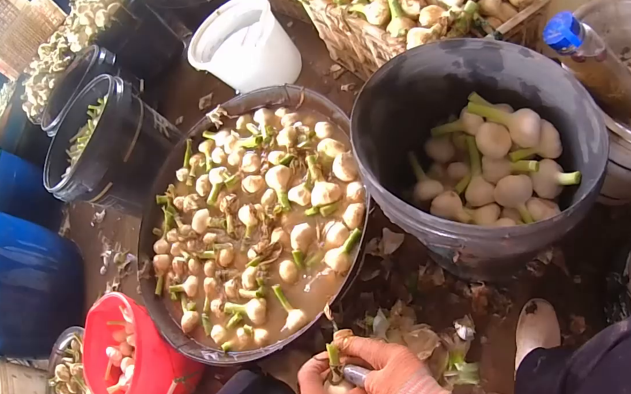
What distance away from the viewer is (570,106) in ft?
1.271

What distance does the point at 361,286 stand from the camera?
73.6 centimetres

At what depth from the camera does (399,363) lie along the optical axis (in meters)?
0.347

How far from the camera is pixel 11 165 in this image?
1.373 m

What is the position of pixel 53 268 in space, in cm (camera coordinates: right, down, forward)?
(-97.9, 21.2, 105.0)

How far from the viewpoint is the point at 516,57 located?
424 mm

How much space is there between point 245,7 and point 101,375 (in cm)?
107.6

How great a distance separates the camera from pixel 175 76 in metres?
1.437

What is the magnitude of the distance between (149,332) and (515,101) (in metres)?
0.824

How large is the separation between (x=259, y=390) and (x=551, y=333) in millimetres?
537

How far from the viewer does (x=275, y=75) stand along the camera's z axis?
3.151ft

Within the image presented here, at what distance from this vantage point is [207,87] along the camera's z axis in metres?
1.386

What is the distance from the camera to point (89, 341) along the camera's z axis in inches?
28.51

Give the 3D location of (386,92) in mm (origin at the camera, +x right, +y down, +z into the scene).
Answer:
(102, -156, 504)

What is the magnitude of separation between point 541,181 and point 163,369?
2.618 feet

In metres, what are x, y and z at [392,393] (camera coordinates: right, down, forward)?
(0.081, 0.204, 0.327)
